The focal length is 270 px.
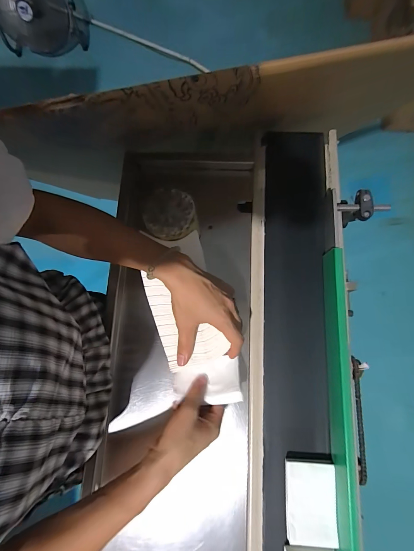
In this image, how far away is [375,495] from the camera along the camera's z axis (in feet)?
5.463

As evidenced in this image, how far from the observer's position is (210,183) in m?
0.592

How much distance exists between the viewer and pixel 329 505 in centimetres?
39.3

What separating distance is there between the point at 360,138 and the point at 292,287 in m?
1.453

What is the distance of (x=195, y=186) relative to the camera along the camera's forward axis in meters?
0.602

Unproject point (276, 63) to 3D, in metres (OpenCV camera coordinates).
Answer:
(0.080, -0.246, 0.317)

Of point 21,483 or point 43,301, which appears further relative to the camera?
point 43,301

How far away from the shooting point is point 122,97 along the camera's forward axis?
30.9cm

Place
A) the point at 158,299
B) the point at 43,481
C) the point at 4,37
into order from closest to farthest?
the point at 43,481 < the point at 158,299 < the point at 4,37

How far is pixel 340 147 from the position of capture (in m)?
1.536

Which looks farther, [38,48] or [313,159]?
[38,48]

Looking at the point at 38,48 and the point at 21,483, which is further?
the point at 38,48

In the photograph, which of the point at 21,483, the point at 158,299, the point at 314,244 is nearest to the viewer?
the point at 21,483

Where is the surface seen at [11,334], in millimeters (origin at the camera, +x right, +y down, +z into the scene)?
(-157, 47, 219)

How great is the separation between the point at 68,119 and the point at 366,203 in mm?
461

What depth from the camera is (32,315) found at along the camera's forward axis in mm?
249

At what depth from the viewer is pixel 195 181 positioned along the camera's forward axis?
0.585 metres

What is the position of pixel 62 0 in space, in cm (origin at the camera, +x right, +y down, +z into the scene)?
(-74.7, -142.5, 142.1)

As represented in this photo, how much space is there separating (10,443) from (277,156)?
621 millimetres

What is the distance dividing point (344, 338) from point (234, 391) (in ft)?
0.801

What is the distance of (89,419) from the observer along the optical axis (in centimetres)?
35.8

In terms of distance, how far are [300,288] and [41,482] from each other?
489mm

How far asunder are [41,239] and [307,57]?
15.78 inches
